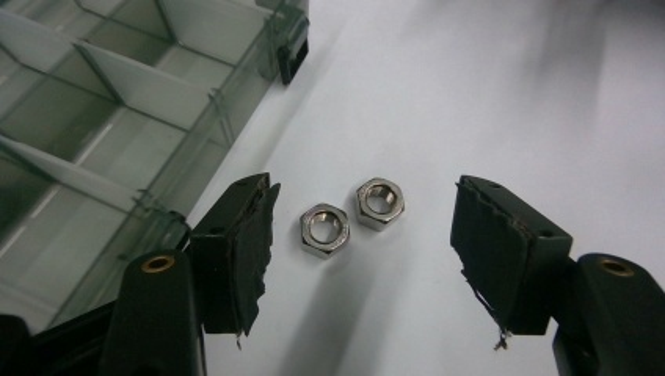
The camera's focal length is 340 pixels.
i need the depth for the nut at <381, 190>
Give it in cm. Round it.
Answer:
It's 16 cm away.
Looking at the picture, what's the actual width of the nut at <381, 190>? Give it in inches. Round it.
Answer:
Looks like 1 in.
